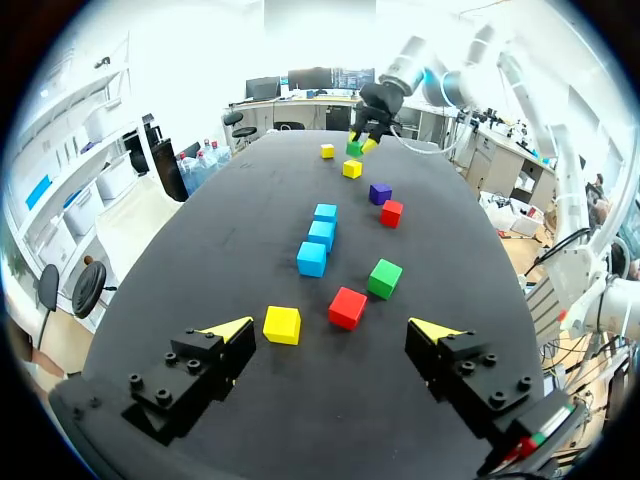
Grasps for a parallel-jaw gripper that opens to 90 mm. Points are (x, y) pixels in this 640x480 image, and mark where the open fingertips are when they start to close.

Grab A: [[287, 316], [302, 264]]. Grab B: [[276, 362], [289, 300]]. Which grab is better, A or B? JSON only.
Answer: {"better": "B", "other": "finger_hits_object"}

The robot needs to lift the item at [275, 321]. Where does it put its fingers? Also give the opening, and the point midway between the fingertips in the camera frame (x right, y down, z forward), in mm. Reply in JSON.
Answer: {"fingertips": [[261, 326], [309, 332]], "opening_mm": 53, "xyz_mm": [-48, 89, 206]}

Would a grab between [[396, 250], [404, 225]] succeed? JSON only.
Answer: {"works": false, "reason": "slips"}

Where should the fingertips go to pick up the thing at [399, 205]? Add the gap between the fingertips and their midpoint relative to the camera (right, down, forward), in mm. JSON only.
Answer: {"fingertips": [[376, 212], [404, 222]], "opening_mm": 51, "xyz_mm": [102, -45, 341]}

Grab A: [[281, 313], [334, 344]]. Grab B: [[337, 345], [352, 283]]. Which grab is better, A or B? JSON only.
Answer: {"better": "B", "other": "misses"}

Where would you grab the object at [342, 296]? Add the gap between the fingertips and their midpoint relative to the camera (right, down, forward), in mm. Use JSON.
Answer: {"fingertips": [[325, 303], [369, 321]], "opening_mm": 53, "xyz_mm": [19, 74, 222]}

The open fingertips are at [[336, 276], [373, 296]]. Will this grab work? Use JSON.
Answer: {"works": false, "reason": "finger_hits_object"}

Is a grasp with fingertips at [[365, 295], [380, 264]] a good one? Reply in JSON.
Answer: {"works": true}

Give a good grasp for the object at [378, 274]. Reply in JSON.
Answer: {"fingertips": [[365, 274], [401, 292]]}

